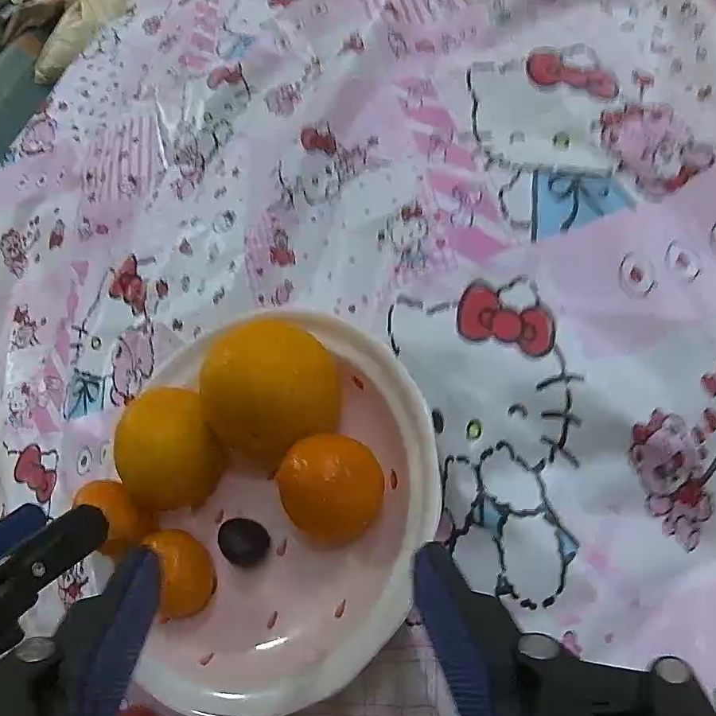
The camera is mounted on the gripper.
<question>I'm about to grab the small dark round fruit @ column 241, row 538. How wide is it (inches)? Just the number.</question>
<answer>1.0</answer>
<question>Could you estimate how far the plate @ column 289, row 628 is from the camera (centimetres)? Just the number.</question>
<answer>20.6</answer>
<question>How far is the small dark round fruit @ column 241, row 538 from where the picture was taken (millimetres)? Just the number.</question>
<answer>227</answer>
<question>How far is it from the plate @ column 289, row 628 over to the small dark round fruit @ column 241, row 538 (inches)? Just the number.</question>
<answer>1.9</answer>
